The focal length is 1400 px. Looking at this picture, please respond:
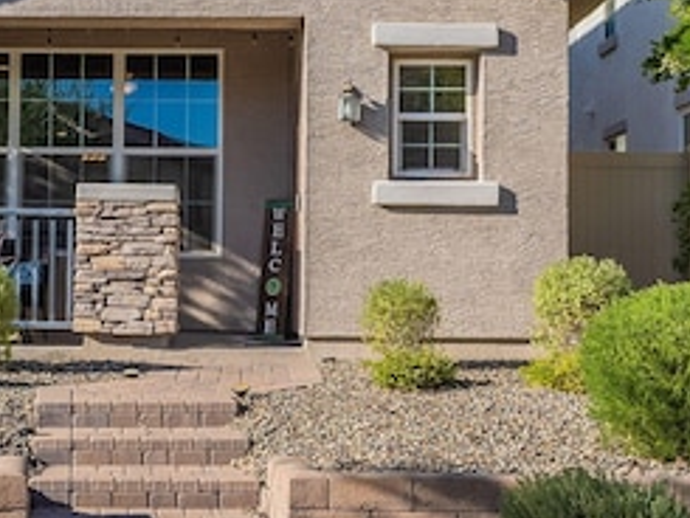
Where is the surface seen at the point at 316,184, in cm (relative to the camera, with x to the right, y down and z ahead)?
(-25, -66, 1241)

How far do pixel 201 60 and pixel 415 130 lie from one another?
2649 millimetres

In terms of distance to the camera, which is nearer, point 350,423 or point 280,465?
point 280,465

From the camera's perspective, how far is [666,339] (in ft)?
27.1

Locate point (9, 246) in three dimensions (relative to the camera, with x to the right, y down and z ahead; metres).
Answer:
(-3.25, -0.11, 13.39)

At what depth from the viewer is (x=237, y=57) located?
46.9 feet

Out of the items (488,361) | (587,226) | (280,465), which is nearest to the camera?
(280,465)

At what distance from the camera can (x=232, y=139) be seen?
14.3 metres

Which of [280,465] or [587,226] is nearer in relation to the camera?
[280,465]

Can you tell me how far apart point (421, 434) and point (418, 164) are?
4.29 metres

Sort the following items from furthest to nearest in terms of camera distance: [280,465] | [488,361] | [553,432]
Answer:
[488,361] > [553,432] > [280,465]

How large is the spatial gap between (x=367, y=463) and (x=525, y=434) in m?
1.26

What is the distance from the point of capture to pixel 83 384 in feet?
34.4

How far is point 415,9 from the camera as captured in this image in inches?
496

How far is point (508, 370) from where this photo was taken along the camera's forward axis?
11.8 metres

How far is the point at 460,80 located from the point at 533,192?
4.05ft

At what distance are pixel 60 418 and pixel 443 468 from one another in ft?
8.78

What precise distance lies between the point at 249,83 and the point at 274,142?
26.1 inches

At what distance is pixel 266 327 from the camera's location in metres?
13.8

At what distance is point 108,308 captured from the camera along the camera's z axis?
12.1m

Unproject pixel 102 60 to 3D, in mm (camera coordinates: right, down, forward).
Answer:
(-2476, -2036, 14155)

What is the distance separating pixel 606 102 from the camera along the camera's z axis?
2318 centimetres
